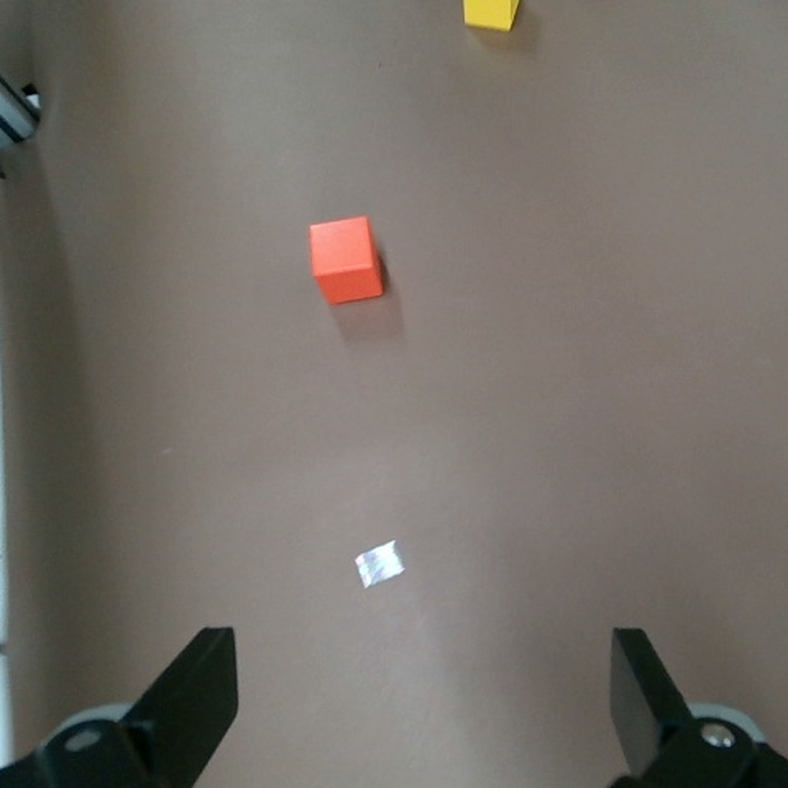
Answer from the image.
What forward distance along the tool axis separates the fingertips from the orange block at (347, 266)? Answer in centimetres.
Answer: 36.1 centimetres
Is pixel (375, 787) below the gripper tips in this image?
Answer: yes
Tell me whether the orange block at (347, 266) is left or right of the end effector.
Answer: left
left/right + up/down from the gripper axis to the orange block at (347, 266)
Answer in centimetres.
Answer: left 8.6 centimetres, up 13.9 centimetres
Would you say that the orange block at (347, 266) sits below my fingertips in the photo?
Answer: no
